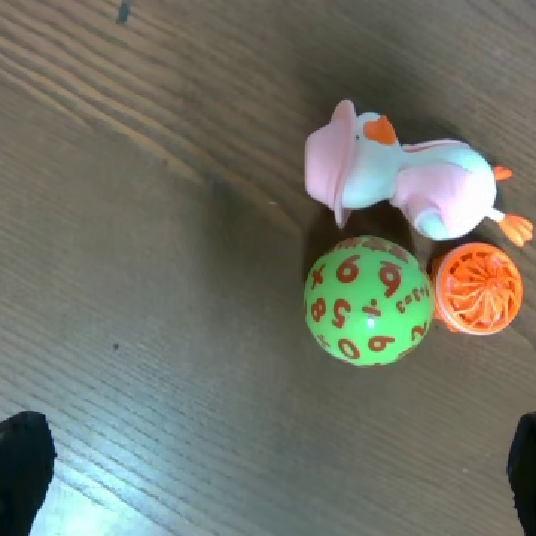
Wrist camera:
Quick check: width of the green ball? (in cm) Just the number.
6.0

